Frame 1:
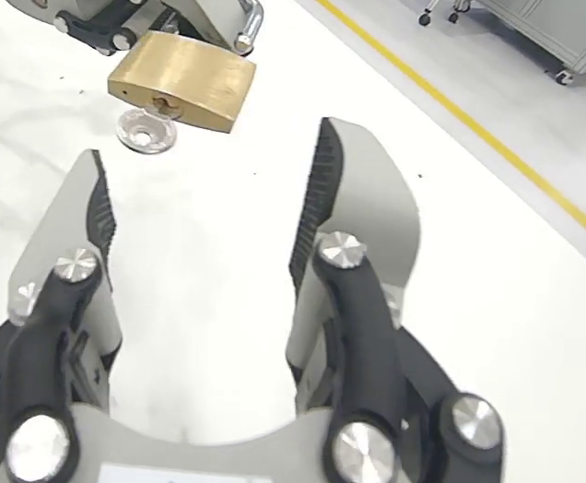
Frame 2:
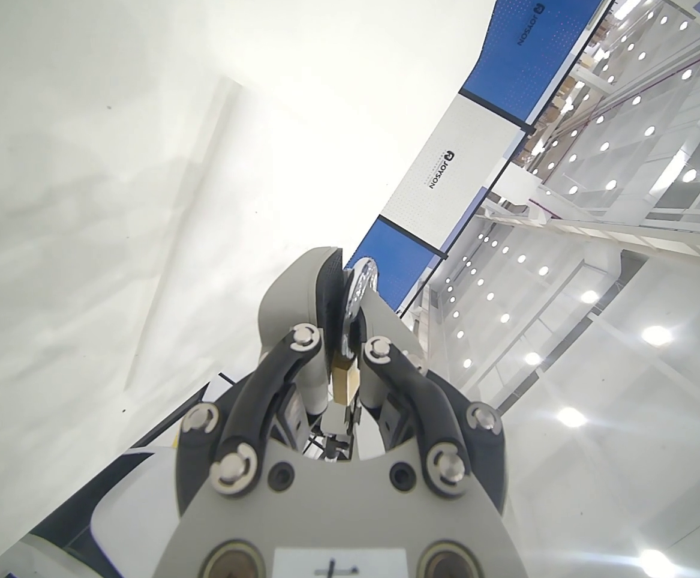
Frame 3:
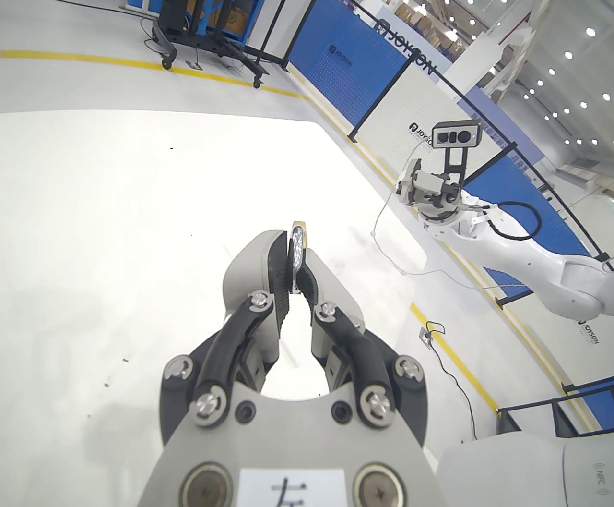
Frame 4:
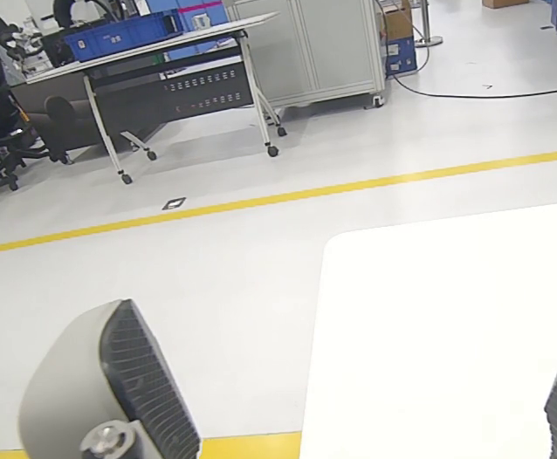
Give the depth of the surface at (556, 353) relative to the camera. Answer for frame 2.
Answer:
7968 millimeters.
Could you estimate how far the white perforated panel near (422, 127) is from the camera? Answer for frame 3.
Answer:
2614 millimeters.
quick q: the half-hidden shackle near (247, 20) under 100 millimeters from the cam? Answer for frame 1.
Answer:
No.
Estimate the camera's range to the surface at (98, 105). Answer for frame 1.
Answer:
329 millimeters.
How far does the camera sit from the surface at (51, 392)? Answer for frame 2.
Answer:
123 millimeters.
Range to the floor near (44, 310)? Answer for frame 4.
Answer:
2161 millimeters.
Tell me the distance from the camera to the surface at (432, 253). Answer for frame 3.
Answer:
2561 millimeters.
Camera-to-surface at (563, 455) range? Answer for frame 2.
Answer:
6563 millimeters.
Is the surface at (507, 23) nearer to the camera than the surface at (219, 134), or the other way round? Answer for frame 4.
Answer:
The surface at (219, 134).
